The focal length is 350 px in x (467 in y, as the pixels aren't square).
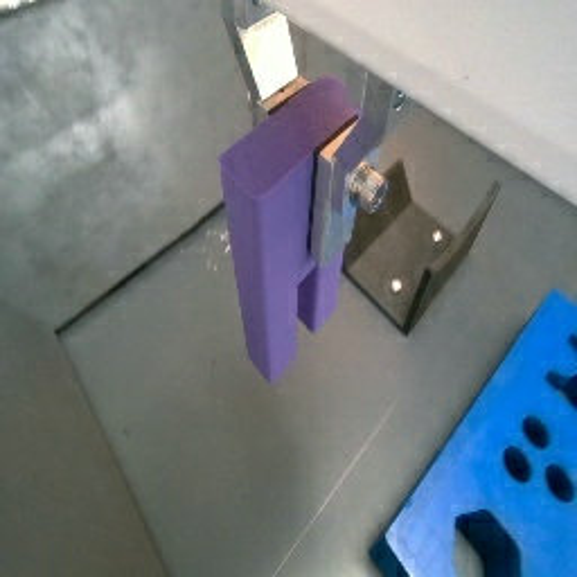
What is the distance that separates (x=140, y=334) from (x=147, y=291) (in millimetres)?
39

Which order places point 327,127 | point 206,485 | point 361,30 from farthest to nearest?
point 206,485
point 327,127
point 361,30

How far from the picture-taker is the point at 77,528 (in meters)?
0.225

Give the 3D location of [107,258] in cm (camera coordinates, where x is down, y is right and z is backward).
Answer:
(-2.5, -17.5, -35.2)

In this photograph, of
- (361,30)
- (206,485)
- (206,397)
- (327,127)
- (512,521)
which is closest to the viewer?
(361,30)

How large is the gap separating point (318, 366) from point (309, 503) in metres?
0.090

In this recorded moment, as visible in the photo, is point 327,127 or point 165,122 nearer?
point 327,127

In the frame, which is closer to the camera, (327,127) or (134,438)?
(327,127)

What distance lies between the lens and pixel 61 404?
279 mm

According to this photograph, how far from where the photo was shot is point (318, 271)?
6.74 inches

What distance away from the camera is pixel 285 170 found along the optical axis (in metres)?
0.117

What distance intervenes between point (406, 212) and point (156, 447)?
31.9 centimetres

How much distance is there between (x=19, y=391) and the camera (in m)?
0.263

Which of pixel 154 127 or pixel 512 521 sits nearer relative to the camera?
pixel 512 521

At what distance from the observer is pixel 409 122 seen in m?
0.499

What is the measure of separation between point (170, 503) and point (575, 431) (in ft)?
0.982

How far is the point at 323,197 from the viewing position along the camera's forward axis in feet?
0.420

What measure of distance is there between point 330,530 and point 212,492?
92 mm

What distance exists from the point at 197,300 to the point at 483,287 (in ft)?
0.975

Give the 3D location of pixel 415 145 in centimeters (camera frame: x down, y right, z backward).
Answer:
(-14.8, 18.1, -47.5)

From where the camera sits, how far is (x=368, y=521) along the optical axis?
10.49 inches

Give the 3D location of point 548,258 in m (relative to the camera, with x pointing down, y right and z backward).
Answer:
(-0.027, 0.296, -0.387)

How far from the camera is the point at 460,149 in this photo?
47.2 cm
